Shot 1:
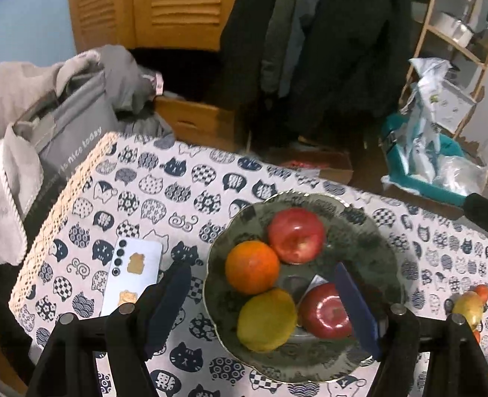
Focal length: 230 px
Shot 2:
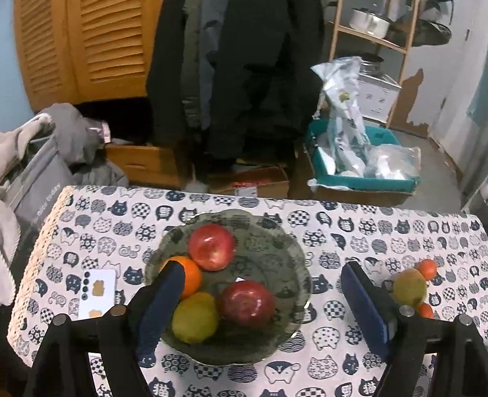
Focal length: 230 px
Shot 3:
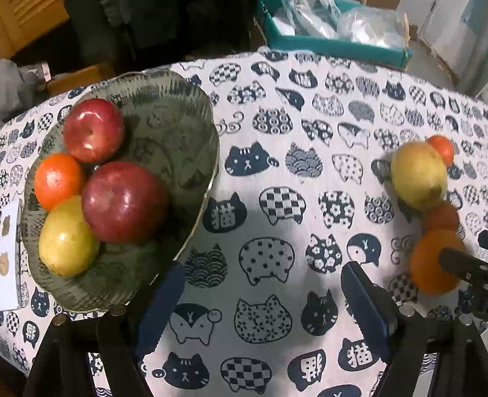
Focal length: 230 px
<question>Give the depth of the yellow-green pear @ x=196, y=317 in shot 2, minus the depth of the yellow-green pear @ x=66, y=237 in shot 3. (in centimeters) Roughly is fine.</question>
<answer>11 centimeters</answer>
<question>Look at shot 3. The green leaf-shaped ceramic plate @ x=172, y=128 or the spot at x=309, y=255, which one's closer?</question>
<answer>the spot at x=309, y=255</answer>
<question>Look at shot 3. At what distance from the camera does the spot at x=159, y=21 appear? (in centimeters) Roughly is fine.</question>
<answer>approx. 36 centimeters</answer>
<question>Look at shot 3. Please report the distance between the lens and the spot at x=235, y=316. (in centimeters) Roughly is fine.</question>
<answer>approx. 15 centimeters</answer>
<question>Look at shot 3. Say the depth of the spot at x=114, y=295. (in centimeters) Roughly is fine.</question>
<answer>approx. 18 centimeters</answer>
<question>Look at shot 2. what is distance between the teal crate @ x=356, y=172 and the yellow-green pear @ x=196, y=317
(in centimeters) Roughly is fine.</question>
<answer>approx. 55 centimeters</answer>
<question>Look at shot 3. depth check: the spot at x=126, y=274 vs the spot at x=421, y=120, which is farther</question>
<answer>the spot at x=421, y=120</answer>
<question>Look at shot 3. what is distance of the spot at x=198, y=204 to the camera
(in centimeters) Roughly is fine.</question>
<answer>approx. 20 centimeters</answer>
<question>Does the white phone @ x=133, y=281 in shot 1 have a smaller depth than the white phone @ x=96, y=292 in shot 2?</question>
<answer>yes</answer>
